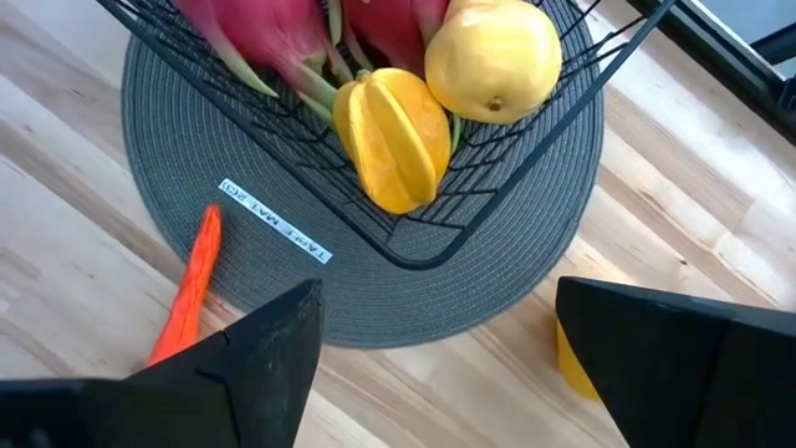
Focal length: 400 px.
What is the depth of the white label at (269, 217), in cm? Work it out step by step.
Physical size ≈ 10.1 cm
Endpoints: (220, 182), (329, 261)
Size in pixels = √((329 - 220)² + (261 - 182)²) = 135 px
Distance from the camera = focal length × physical size / size in pixels = 400 × 10.1 / 135 = 29.9 cm
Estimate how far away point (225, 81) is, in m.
0.307
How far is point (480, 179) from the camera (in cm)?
32.1
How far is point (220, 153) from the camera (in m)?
0.304
